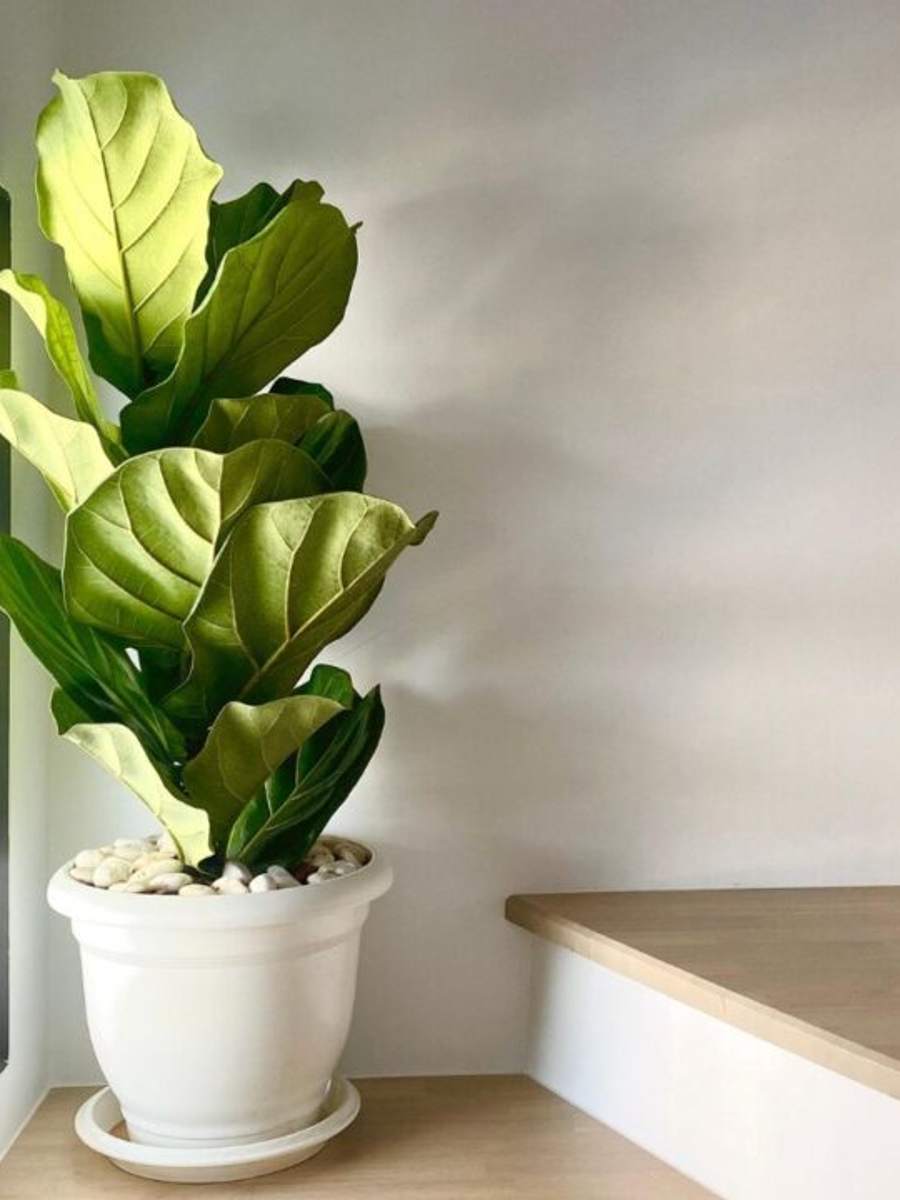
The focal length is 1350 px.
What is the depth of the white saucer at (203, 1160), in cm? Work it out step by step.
Endpoints: (73, 1127), (356, 1120)
Actual span ≈ 34.0 cm
Apparent span = sqrt((356 - 73)^2 + (1127 - 1120)^2) = 283 px
Depth = focal length * actual span / apparent span = 1350 * 34.0 / 283 = 162.2 cm
